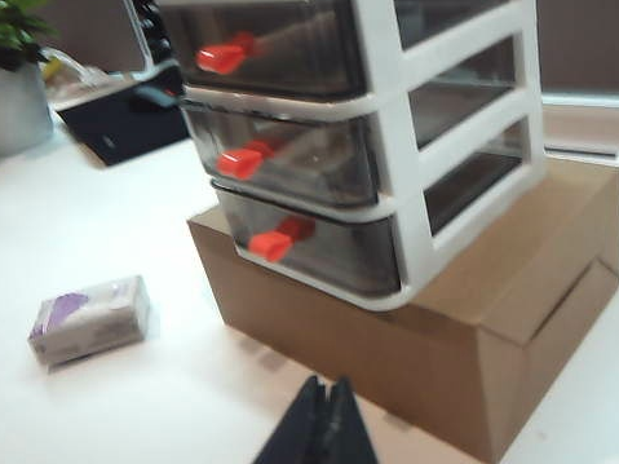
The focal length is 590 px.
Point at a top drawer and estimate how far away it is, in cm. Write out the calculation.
Location: (272, 48)
Opposite edges: (260, 4), (267, 93)
Span in the image = √((267 - 260)² + (93 - 4)²) = 89 px
True span ≈ 4.0 cm
Distance = focal length × true span / span in the image = 590 × 4.0 / 89 = 26.5 cm
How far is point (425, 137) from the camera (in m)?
0.286
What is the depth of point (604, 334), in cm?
37.1
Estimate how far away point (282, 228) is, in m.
0.305
